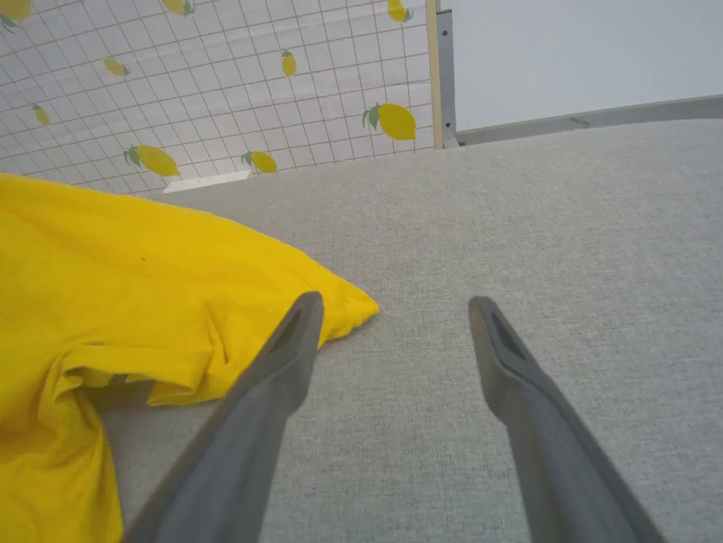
How far off is pixel x=80, y=93 from whoever took this picture, in mm? No need to be exact. Number only.
816
Is distance camera to pixel x=384, y=323 smaller than 93 mm? Answer yes or no.
no
What distance is pixel x=176, y=164 from the camera at, in mm? No need to be exact. Number only.
931
Work out how far pixel x=446, y=225 is from the camera's viewpoint. In mm, please. No need to be exact. Number only.
275
Between pixel x=546, y=51 and pixel x=718, y=290, what's closest to the camera?
pixel x=718, y=290
If I'm looking through this camera, how far away is pixel x=20, y=130, in mm? No need to be exact. Number only.
875
Compute the norm of the vector from pixel x=20, y=130 to pixel x=718, y=290. In mm, please. No need to be exact. Number only.
1263
